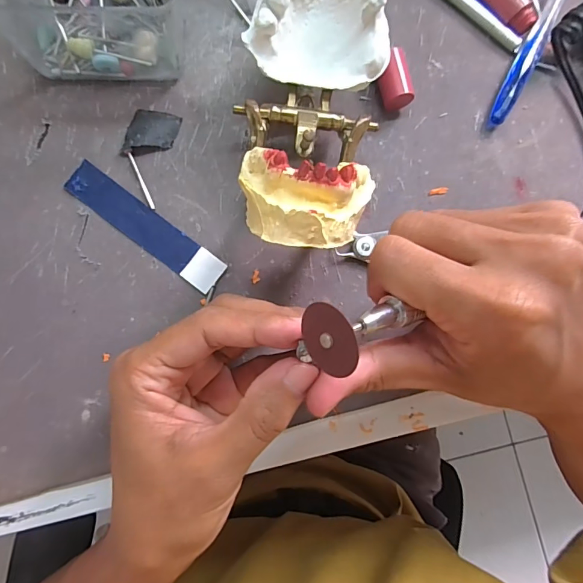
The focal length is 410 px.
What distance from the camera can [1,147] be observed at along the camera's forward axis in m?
0.222

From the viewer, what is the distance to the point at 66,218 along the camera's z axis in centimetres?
22.4

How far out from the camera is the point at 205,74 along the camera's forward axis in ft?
0.797

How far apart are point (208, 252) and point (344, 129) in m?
0.101

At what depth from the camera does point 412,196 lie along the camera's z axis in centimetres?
25.0

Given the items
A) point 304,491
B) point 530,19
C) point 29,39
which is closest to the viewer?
point 29,39

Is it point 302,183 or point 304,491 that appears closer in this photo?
point 302,183

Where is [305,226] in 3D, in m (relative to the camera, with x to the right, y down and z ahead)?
(0.005, -0.026, 0.164)

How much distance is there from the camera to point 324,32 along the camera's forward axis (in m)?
0.214

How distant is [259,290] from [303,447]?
9.1cm

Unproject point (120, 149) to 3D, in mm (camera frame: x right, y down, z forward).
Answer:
(-101, -83, 231)

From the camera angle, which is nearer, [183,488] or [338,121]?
[183,488]

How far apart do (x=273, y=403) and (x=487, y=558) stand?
1067mm

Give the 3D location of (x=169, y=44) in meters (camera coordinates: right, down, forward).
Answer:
(-0.073, -0.146, 0.235)

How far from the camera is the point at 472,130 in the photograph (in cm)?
25.9

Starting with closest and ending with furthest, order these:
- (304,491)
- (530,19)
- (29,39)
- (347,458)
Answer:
(29,39) → (530,19) → (304,491) → (347,458)

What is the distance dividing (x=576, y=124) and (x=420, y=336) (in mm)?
198

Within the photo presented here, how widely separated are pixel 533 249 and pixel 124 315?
193 millimetres

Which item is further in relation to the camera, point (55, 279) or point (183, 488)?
point (55, 279)

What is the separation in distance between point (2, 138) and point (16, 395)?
14.7cm

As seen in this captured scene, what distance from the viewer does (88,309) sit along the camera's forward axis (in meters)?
0.220

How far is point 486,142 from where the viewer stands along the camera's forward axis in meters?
0.259

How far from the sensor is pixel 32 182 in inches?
8.80
